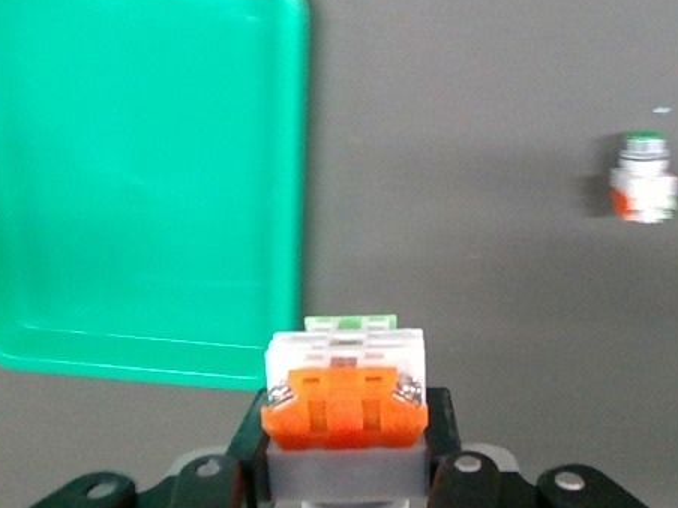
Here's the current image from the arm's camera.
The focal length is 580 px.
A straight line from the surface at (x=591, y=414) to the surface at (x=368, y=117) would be 329mm long.
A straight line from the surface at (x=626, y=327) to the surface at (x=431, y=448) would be 407mm long.
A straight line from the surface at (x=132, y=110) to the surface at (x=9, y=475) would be 391mm long.
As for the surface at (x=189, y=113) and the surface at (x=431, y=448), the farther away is the surface at (x=189, y=113).
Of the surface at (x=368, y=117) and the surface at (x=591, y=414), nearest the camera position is the surface at (x=368, y=117).
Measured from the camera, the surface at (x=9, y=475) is 596mm away.
